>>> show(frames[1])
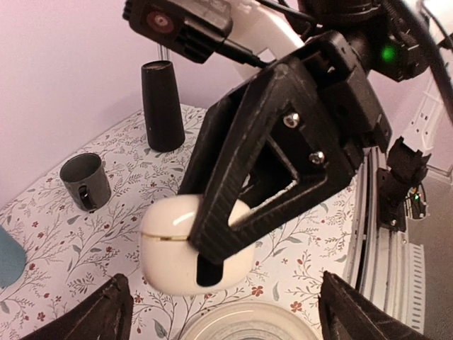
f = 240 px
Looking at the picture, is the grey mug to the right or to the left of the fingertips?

Left.

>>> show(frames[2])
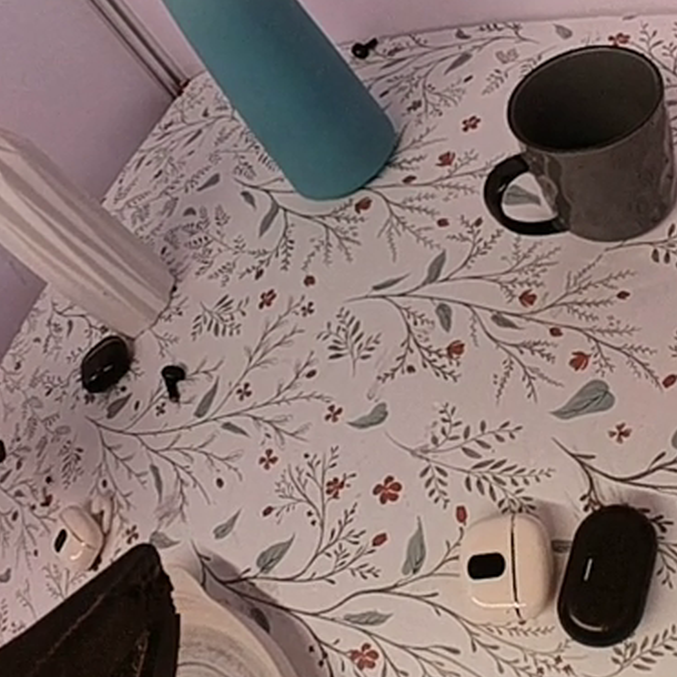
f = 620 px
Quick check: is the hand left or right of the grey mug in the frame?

Left.

